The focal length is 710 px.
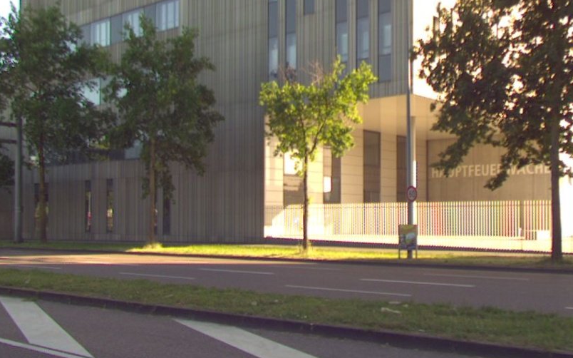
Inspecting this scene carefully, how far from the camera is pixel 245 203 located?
40.3 metres

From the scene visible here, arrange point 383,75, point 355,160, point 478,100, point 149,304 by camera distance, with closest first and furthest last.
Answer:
point 149,304, point 478,100, point 383,75, point 355,160

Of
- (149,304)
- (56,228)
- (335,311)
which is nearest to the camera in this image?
(335,311)

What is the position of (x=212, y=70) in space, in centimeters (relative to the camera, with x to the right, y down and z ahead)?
(-381, -540, 3684)

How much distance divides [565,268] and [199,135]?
20.2 m

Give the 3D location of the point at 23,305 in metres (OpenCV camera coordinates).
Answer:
(-4.31, 2.02, 11.64)

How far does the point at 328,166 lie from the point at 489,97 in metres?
22.0

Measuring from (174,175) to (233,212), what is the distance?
5697 millimetres

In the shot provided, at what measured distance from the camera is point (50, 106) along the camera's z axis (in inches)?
1590

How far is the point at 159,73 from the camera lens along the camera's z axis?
35.5 m

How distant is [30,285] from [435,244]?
78.4 feet

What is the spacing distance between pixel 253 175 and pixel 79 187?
17334 mm

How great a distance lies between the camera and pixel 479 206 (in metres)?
50.3

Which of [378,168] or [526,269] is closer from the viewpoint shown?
[526,269]

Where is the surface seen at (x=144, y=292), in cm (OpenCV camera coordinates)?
(-235, 182, 1175)

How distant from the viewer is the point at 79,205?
51207 millimetres

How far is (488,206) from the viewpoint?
49689mm

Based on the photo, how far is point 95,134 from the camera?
37983 millimetres

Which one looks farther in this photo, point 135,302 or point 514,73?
point 514,73

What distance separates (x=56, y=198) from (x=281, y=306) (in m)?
46.8

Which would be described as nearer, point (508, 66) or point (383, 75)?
point (508, 66)

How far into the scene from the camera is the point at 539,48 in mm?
22787

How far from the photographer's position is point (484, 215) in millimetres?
50030
